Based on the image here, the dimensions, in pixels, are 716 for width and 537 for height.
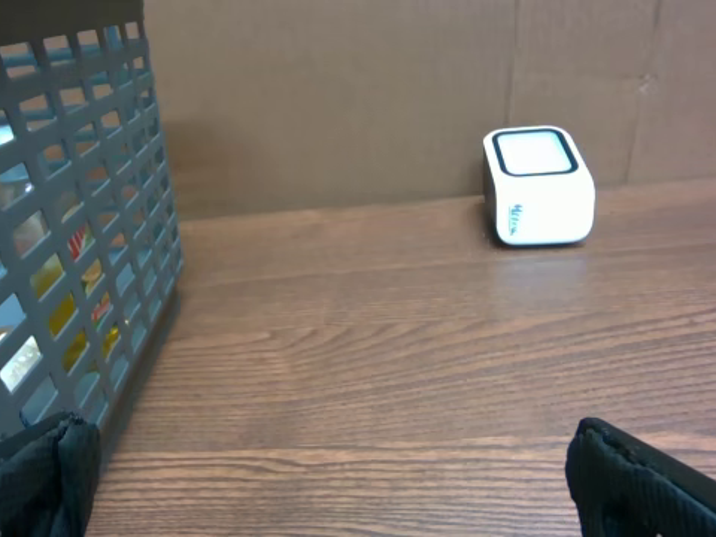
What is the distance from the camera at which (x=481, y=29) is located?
20.95 inches

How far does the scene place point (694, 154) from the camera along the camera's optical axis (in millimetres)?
598

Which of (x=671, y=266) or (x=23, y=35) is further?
(x=671, y=266)

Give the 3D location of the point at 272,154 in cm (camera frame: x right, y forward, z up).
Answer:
(-10.9, 60.5, 14.4)

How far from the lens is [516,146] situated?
51.6cm

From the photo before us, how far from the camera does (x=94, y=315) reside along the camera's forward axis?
0.866 ft

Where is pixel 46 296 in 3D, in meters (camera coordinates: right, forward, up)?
(-0.144, 0.214, -0.013)

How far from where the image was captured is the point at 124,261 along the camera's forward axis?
0.986 ft

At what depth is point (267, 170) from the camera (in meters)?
0.615

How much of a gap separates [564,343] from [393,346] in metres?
0.126

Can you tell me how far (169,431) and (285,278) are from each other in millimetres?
202

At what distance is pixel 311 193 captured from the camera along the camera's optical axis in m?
0.629

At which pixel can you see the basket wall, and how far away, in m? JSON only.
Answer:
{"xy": [24, 255], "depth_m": 0.200}

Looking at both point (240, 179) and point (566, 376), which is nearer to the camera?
point (566, 376)

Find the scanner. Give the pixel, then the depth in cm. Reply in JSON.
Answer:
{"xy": [537, 185], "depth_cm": 46.9}

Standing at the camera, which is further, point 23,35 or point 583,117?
point 583,117

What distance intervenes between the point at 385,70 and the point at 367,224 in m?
0.176

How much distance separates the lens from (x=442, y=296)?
1.421 ft

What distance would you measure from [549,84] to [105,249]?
503 mm
